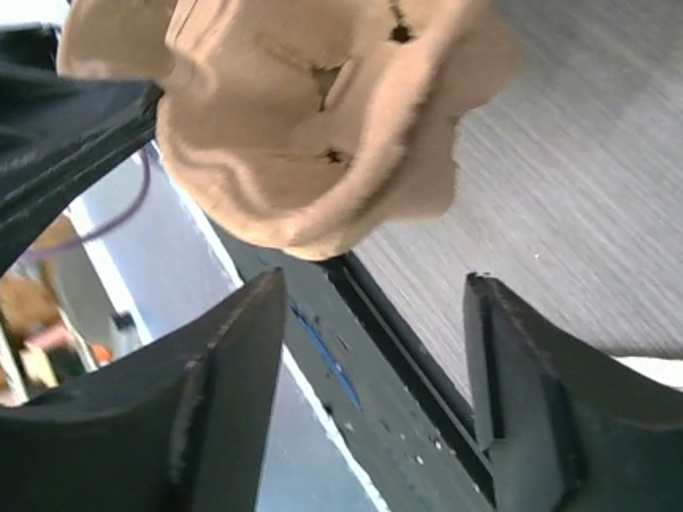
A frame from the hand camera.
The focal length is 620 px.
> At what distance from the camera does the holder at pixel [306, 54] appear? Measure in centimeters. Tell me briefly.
Approximately 19.9 centimeters.
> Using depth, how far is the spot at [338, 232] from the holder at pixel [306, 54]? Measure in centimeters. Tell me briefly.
They're about 7.9 centimeters apart.
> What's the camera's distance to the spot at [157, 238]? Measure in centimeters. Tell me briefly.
I'd say 70.5 centimeters.
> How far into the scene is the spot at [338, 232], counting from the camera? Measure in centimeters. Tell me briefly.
Around 14.9 centimeters.
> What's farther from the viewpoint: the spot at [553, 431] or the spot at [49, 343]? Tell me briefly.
It would be the spot at [49, 343].
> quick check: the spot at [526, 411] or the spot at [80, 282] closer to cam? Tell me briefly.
The spot at [526, 411] is closer to the camera.
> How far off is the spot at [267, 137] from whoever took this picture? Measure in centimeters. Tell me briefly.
Around 19.7 centimeters.
